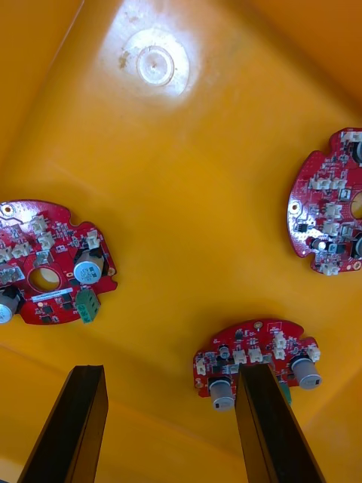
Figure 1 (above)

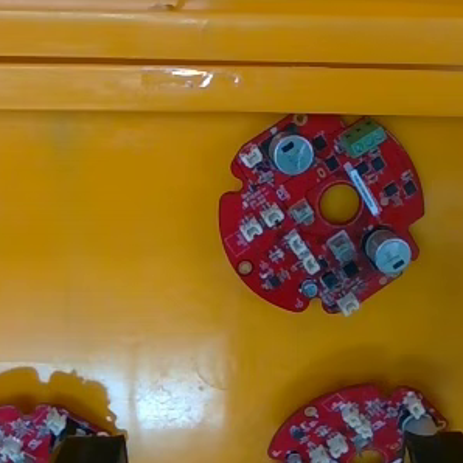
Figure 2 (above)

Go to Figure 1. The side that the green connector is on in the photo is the left.
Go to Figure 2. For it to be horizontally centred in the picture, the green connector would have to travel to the left.
